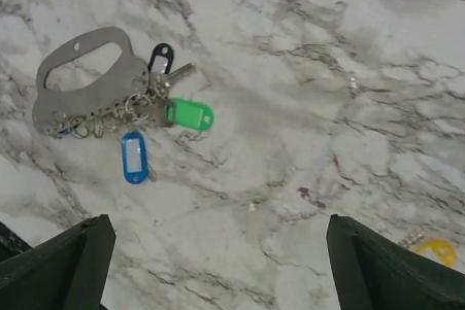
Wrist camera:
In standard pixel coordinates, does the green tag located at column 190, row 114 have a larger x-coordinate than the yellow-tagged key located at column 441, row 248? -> no
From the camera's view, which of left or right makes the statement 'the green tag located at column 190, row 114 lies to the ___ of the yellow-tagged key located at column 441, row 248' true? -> left
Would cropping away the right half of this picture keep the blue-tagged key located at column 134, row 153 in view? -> yes
